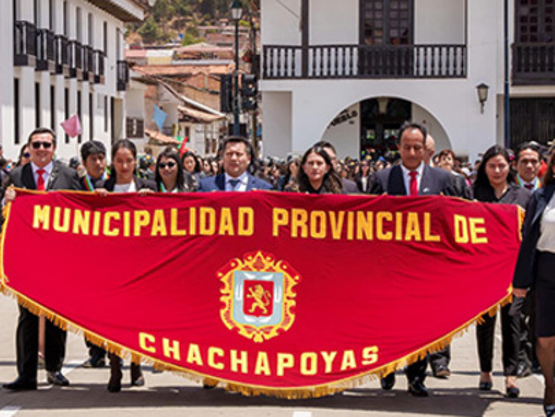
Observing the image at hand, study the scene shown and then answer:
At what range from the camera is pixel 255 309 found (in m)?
9.67

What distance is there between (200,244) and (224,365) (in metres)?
0.99

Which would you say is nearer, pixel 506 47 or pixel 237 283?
pixel 237 283

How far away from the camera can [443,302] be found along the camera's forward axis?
31.9 feet

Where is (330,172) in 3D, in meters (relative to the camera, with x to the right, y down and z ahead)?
(0.45, -0.31, 10.48)

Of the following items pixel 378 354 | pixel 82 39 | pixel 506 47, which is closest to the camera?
pixel 378 354

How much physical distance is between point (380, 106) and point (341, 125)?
1.32 m

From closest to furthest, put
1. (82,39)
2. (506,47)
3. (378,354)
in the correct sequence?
(378,354) < (506,47) < (82,39)

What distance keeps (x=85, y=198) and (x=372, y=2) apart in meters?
27.4

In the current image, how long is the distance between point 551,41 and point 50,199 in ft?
91.2

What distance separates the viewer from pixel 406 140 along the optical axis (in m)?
10.2

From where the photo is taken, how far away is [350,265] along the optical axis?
385 inches

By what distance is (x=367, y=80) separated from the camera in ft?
118

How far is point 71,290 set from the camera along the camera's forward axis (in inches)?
388

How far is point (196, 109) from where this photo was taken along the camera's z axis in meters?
76.2

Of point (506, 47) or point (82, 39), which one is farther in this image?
point (82, 39)

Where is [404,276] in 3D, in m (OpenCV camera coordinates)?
(1.01, 0.54, 9.78)

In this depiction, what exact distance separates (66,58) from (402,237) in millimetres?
35858

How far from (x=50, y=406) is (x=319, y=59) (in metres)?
27.6

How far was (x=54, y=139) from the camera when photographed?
36.2 feet

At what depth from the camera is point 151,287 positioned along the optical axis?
984 centimetres

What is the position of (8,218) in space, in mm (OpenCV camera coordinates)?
(-2207, 84, 10072)
